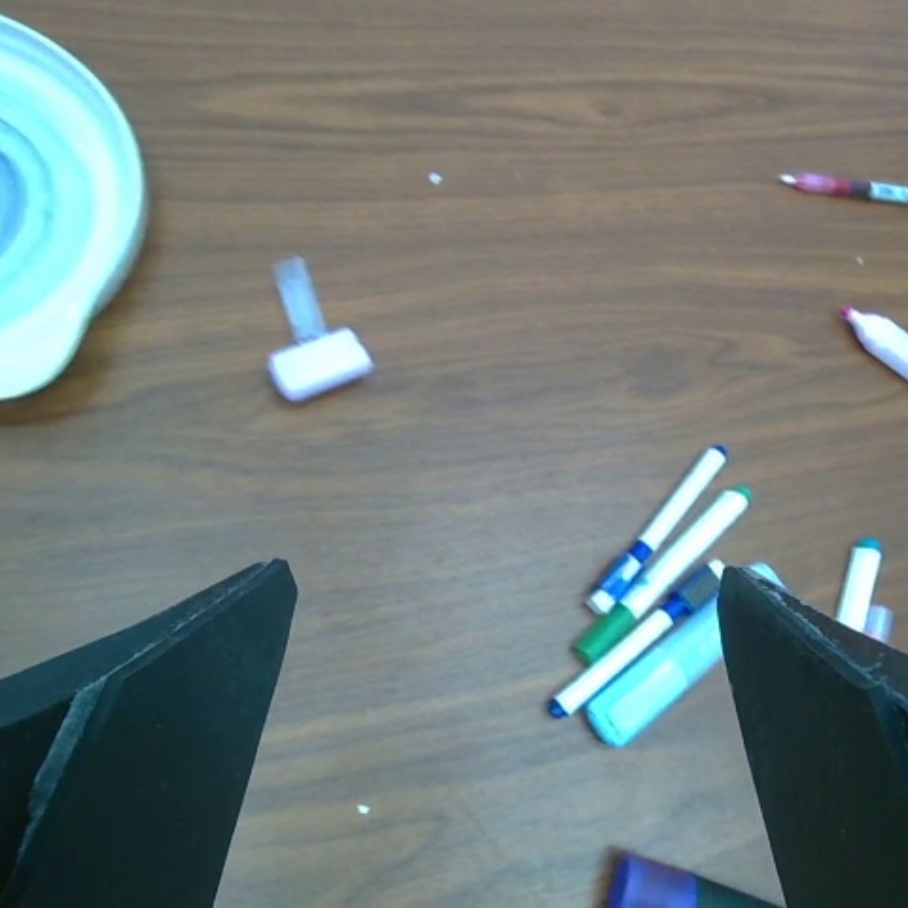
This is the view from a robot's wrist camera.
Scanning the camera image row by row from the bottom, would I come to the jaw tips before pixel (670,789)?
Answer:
no
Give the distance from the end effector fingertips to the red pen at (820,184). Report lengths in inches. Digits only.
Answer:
16
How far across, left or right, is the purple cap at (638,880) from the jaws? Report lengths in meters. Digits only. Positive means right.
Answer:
0.05
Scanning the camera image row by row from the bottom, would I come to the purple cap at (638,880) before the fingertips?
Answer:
yes
